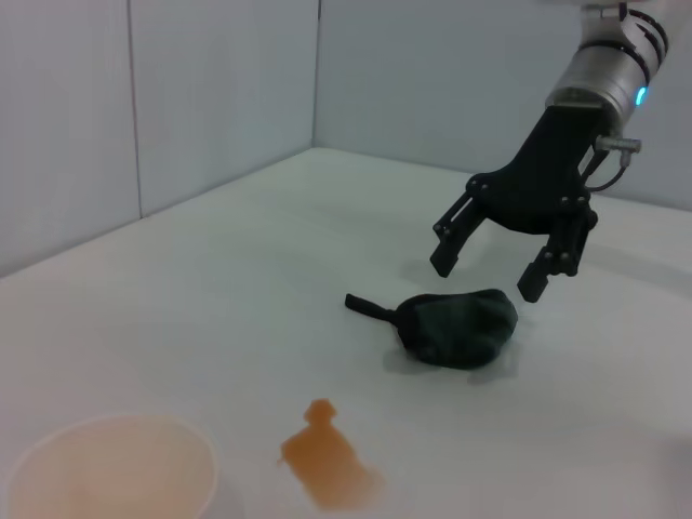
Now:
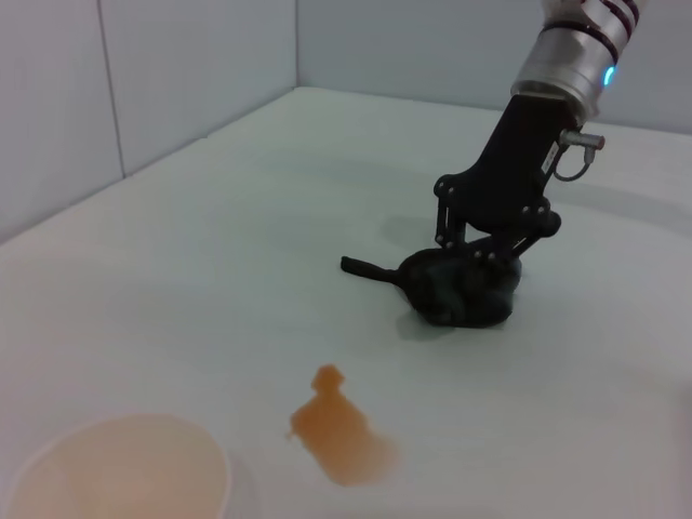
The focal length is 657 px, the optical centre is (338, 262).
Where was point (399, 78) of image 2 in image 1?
[410, 141]
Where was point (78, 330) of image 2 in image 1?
[84, 353]
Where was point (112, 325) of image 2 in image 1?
[117, 351]
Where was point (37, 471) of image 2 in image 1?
[34, 462]
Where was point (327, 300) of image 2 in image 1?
[325, 338]
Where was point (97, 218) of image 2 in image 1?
[112, 253]
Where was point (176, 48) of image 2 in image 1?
[200, 100]
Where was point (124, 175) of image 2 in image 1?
[141, 216]
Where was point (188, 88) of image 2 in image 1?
[209, 138]
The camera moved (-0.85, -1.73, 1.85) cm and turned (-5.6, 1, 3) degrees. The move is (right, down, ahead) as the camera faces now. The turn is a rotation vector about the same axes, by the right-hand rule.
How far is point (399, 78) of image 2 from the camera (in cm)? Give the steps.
Same point in image 1: (410, 141)
Lens distortion: small
With the camera's turn undone = (410, 141) rotated by (5.6, -1, -3) degrees = (392, 70)
Parallax in y = 70 - 78 = -8 px, too small to triangulate
Depth by eye: about 89.0 cm
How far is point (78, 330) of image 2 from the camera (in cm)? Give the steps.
Same point in image 1: (84, 353)
Lens distortion: small
With the camera's turn undone = (84, 353) rotated by (5.6, -1, -3) degrees = (77, 302)
Parallax in y = 302 - 330 = -28 px
Pixels from centre = 302 - 262 = 40 px
Depth = (focal length * move down - pixels from centre * move ahead) / parallax = (657 * (-1.73) - 40 * 1.85) / (-28) = (-1136.61 - 74) / (-28) = -1210.61 / (-28) = 43.2 cm
